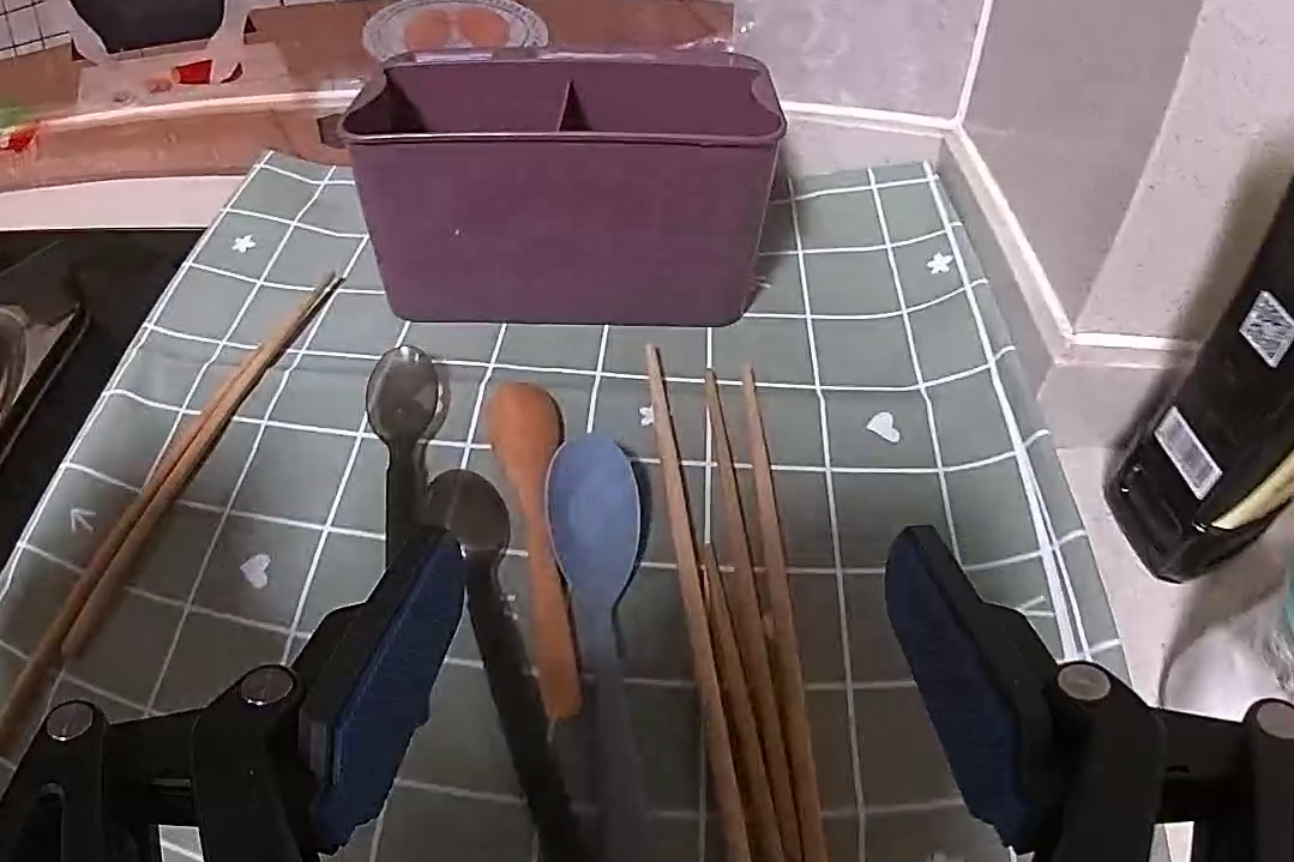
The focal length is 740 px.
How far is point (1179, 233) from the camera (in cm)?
24.8
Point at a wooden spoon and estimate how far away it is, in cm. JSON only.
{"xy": [530, 523], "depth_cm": 26.7}
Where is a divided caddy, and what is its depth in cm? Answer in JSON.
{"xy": [560, 211], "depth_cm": 30.8}
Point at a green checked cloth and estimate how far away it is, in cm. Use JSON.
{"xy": [921, 439], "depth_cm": 30.9}
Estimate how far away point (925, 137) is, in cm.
42.5
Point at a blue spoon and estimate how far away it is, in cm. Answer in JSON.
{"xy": [596, 547], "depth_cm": 25.7}
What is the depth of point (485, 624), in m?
0.238
